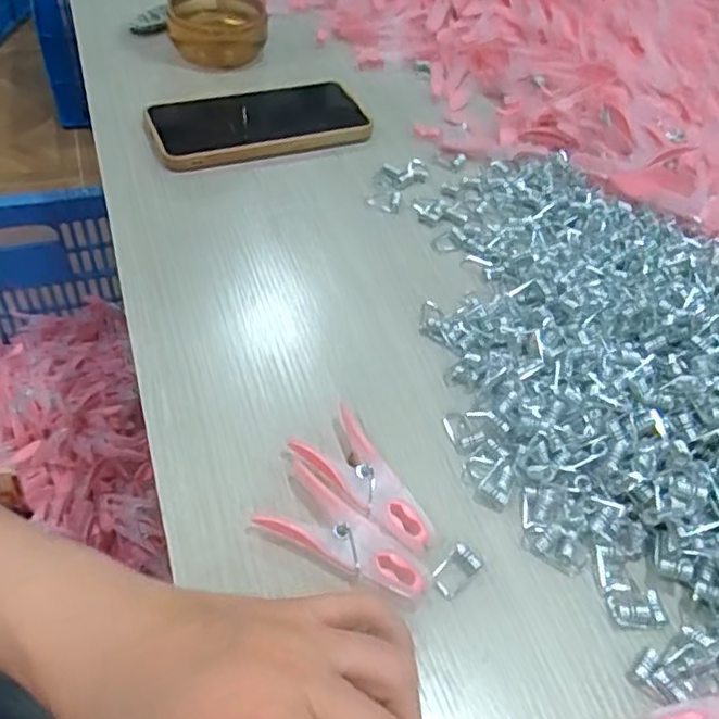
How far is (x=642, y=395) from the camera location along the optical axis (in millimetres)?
336

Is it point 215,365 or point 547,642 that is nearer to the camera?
point 547,642

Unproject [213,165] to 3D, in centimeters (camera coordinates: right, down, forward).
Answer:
(-10.2, -13.5, 47.5)

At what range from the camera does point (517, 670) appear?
279 millimetres

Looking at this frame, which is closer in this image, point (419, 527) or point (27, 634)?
point (27, 634)

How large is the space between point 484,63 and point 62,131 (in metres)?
1.418

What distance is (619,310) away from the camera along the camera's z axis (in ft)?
1.244

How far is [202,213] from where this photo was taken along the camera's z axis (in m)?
0.456

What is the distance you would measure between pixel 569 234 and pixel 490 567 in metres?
0.241

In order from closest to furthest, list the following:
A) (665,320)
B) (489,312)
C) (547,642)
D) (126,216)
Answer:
(547,642)
(665,320)
(489,312)
(126,216)

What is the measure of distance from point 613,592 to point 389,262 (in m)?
0.228

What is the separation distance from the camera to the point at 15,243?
3.250ft

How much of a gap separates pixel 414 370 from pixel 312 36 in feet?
1.248

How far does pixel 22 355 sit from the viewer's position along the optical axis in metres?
0.964

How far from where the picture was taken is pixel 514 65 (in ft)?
1.863

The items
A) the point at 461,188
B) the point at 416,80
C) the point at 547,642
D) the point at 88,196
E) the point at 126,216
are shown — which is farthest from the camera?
the point at 88,196

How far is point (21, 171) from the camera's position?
5.426 ft

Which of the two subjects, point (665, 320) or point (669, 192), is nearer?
point (665, 320)

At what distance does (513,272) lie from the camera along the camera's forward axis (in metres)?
0.426

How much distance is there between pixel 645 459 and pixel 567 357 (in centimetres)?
6.9

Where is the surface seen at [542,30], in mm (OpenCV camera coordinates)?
(158, -283, 590)

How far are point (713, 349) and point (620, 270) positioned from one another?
0.286 ft

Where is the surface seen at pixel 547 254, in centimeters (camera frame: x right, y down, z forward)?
(11.9, -6.6, 43.1)
